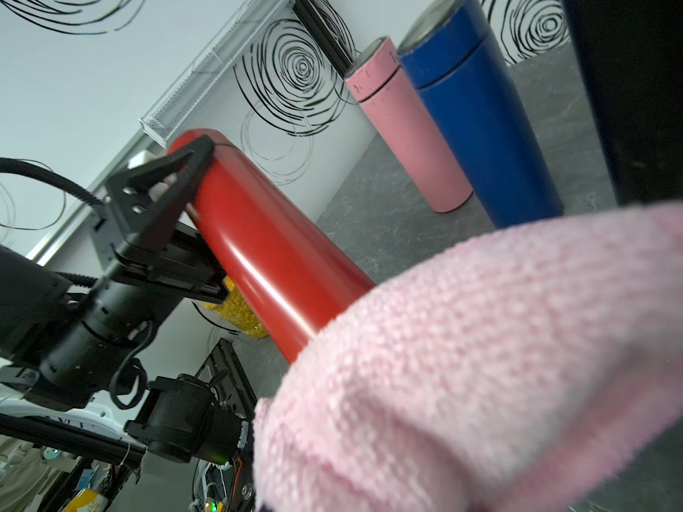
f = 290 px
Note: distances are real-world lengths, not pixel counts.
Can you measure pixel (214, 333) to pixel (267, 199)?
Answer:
63.4 centimetres
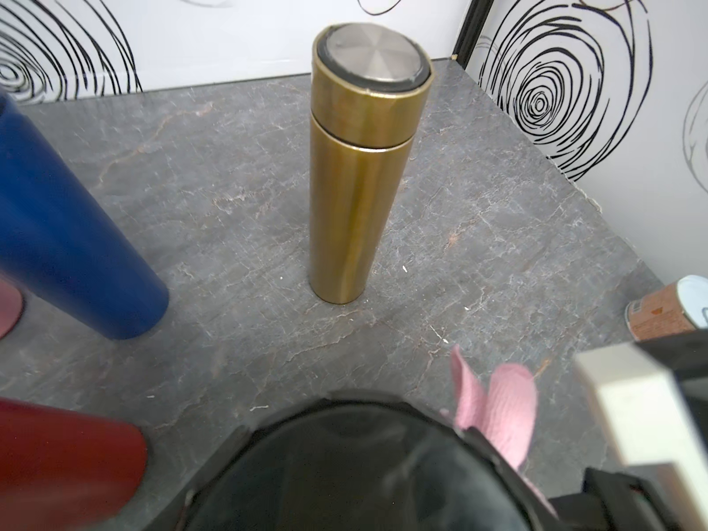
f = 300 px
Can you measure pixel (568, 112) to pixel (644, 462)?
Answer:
58.4 centimetres
